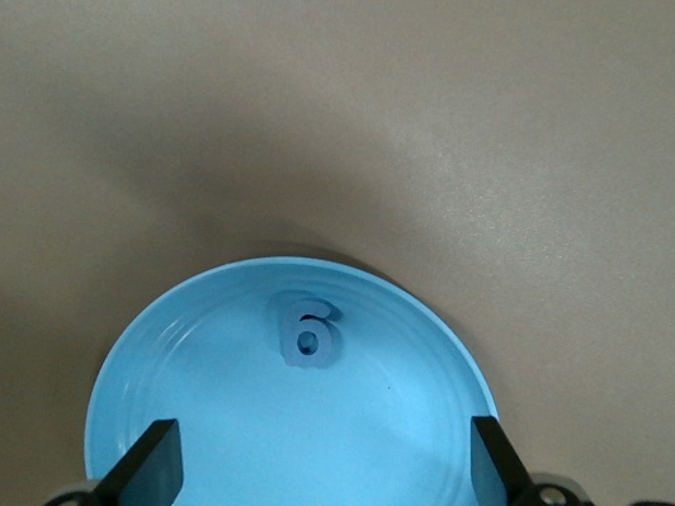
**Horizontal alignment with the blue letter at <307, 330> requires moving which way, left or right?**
Pretty sure it's left.

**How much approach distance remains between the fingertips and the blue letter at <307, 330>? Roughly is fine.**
7 cm from the fingertips.

